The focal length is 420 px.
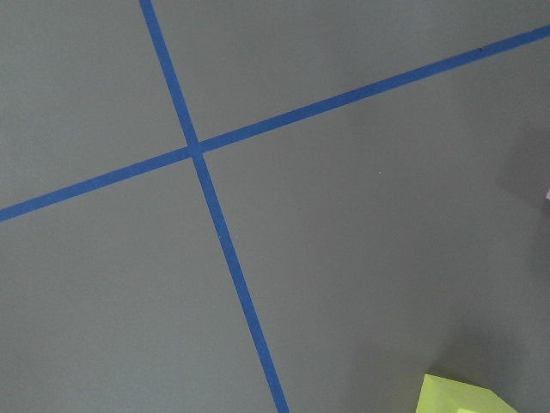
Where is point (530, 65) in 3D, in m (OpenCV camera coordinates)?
(0.198, -0.127, 0.376)

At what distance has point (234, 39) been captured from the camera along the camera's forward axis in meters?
0.366

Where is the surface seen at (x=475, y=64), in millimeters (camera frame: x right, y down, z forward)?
(147, -127, 374)

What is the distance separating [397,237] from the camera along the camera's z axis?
1.204ft

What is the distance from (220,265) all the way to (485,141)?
25.8 centimetres

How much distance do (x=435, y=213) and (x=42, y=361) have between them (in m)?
0.362

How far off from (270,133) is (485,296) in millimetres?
237

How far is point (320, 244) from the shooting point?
1.197 feet

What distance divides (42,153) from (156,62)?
0.126 m

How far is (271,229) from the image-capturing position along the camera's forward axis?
36.4cm

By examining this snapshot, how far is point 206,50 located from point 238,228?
157 mm

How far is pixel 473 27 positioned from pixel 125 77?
0.310m

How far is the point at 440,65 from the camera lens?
37.2cm

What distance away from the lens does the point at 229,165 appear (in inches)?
14.31

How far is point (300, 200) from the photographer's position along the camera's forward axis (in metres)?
0.365

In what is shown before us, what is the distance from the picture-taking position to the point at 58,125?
14.15 inches

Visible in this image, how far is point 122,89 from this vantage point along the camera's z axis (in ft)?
1.187

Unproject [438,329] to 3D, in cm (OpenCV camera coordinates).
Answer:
(11.2, 10.7, 36.7)
